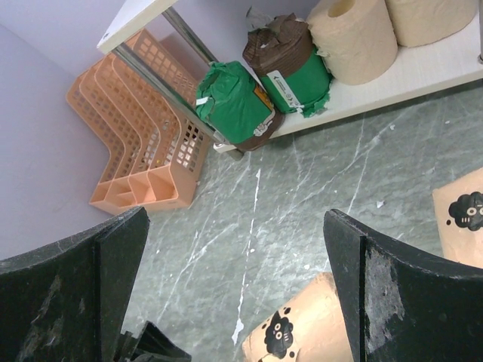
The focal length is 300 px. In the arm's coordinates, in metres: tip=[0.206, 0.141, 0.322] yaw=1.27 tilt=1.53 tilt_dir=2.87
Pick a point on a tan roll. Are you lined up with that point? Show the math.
Tan roll: pixel (352, 33)
Spot straight below the gripper: (399, 319)
Offset right in the image ≈ 0.075 m, after correcting for the viewing angle (in raw pixels, the point is left of the landing spot)
Offset up in the image ≈ 0.340 m
Image right, in the arm's axes = (cos(yaw), sin(yaw)) = (cos(1.27), sin(1.27)) = (0.296, 0.955)
Image up, in the arm's axes = (-sin(yaw), cos(yaw)) = (-0.955, 0.296)
Move = offset right × image right + offset up × image up = 0.075 × (0.296, 0.955) + 0.340 × (-0.955, 0.296) = (-0.302, 0.172) m
New position = tip + move = (0.206, 0.141) + (-0.302, 0.172) = (-0.096, 0.313) m
Length of the move = √((-0.302)² + 0.172²) = 0.348 m
Lined up (within 0.02 m)? 0.348 ≥ 0.02, so no
